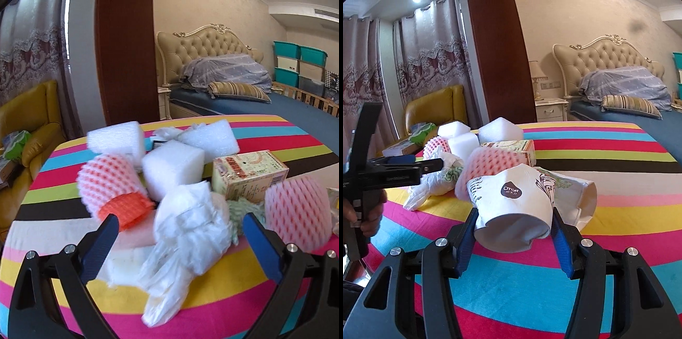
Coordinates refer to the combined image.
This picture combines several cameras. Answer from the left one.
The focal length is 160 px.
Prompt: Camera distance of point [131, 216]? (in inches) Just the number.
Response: 6.6

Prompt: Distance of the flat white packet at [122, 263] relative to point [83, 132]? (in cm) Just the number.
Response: 157.8

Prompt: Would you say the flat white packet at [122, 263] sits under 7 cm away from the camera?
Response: No.

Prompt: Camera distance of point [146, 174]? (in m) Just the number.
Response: 0.195

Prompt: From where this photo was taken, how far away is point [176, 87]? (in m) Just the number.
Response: 1.778

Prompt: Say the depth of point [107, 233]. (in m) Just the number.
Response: 0.094

